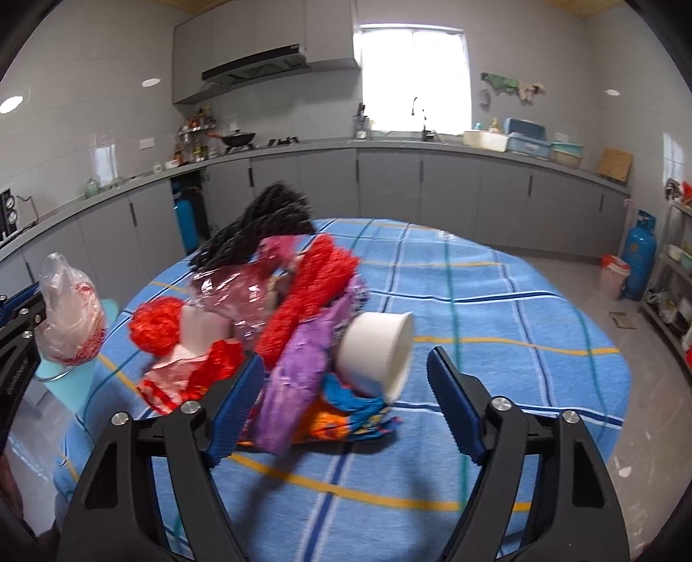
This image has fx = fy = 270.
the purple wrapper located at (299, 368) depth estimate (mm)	142
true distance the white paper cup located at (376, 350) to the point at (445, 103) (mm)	2484
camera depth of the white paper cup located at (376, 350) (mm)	167
